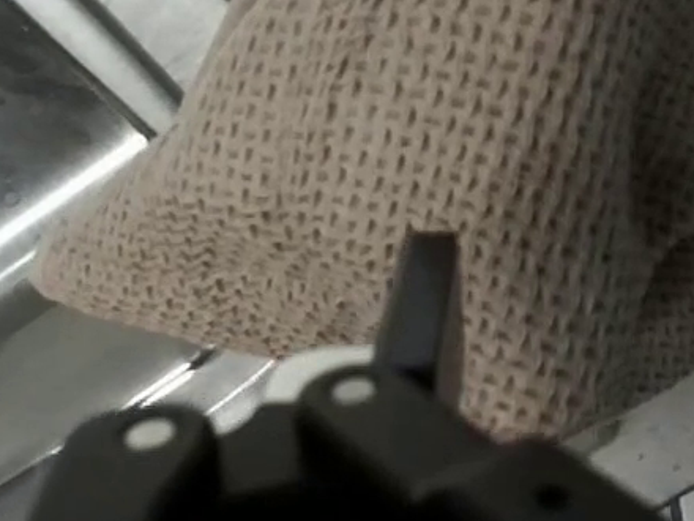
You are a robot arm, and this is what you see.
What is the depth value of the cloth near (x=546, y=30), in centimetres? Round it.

Maybe 20 cm.

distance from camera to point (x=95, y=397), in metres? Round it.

Roughly 0.40 m from the viewpoint.

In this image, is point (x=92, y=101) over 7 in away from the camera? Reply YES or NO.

YES

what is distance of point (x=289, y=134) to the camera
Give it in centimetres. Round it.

Roughly 23 cm from the viewpoint.

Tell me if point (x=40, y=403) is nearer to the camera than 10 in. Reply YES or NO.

NO

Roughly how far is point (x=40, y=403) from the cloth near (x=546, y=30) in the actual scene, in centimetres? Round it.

It comes to 28 cm.

